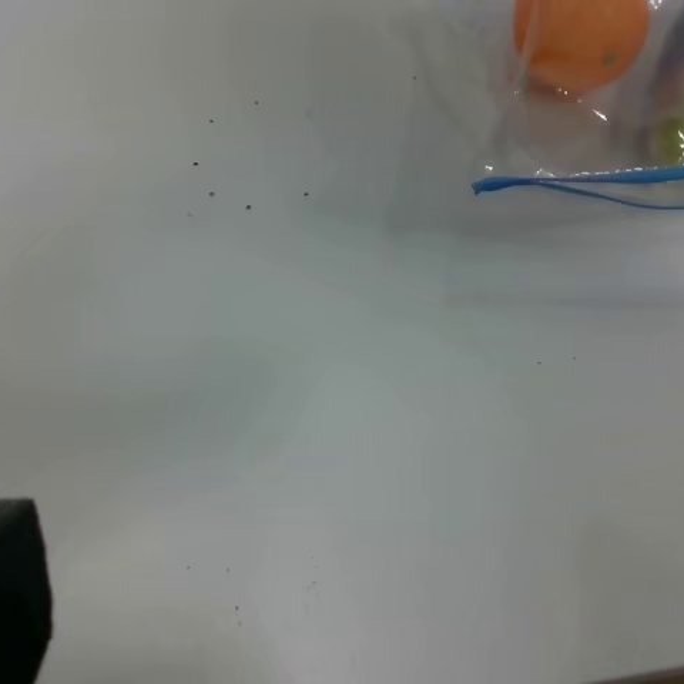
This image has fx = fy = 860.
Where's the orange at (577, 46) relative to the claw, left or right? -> right
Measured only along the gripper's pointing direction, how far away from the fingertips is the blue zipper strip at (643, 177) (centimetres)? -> 27.5 centimetres
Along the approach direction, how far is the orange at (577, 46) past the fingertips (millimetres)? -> 299 millimetres
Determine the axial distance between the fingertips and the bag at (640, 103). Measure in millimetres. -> 306 millimetres
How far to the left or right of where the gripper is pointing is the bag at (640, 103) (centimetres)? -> right 12.8 centimetres
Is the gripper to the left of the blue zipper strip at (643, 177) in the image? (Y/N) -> Y
